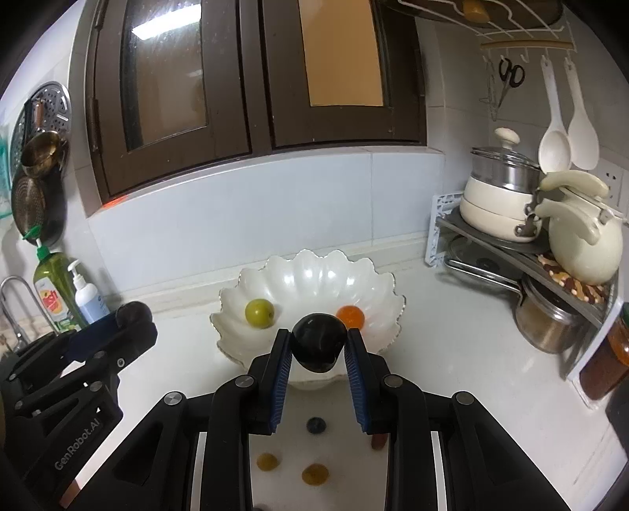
(1) If the gripper picked up the green fruit at (259, 311), would it bring it closer to the camera or farther from the camera to place it at the blueberry?
1: farther
2: closer
Solution: 2
(2) If the robot picked up the orange fruit at (350, 317) and carried it over to the blueberry, would it move up or down in the image?
1: down
2: up
Solution: 1
(3) Is the green fruit at (259, 311) too wide relative to a 10 cm gripper opening?
1: Yes
2: No
Solution: 2
